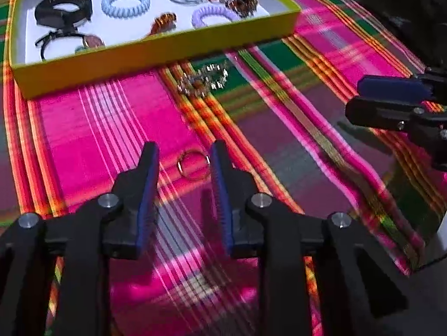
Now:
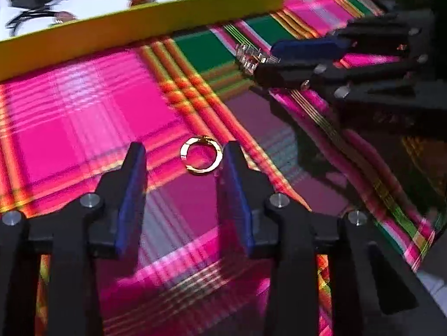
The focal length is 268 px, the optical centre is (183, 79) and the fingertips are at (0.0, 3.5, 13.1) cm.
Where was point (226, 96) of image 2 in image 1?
[239, 117]
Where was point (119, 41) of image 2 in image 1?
[142, 64]
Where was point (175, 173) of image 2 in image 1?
[190, 185]
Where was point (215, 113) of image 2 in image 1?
[227, 133]
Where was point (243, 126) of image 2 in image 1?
[252, 145]
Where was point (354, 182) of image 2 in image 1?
[350, 197]
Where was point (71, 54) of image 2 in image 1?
[99, 75]
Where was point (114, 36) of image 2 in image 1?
[139, 60]
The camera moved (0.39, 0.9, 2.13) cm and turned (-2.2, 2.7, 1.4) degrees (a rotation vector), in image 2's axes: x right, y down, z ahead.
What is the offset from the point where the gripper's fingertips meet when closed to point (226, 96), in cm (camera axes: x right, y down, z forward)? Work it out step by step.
In image 1: (239, 117)
Lens distortion: small
With the camera's turn undone = (239, 117) rotated by (2.2, -2.7, -1.4) degrees = (226, 105)
Shift in y = 105 − 96 = 9 px, too small to triangulate
Estimated depth ≈ 17.7 cm
Right of the camera = (x − centre x) × depth ÷ focal length = (226 − 183) × 17.7 ÷ 268 = 2.8 cm
Down from the camera = (y − centre y) × depth ÷ focal length = (96 − 79) × 17.7 ÷ 268 = 1.1 cm
Offset = (right, down, depth) − fingertips = (2.8, 1.1, 17.7) − (0.0, 3.5, 13.1) = (2.8, -2.4, 4.6) cm
Between the fingers? no
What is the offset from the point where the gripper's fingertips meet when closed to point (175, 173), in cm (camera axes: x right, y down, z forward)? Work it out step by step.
In image 1: (190, 185)
Lens distortion: small
With the camera's turn undone = (190, 185) rotated by (2.2, -2.7, -1.4) degrees = (180, 173)
Shift in x = 180 − 175 = 5 px, too small to triangulate
Estimated depth ≈ 13.6 cm
Right of the camera = (x − centre x) × depth ÷ focal length = (175 − 183) × 13.6 ÷ 268 = -0.4 cm
Down from the camera = (y − centre y) × depth ÷ focal length = (173 − 79) × 13.6 ÷ 268 = 4.8 cm
Offset = (right, down, depth) − fingertips = (-0.4, 4.8, 13.6) − (0.0, 3.5, 13.1) = (-0.4, 1.3, 0.5) cm
Between the fingers? maybe
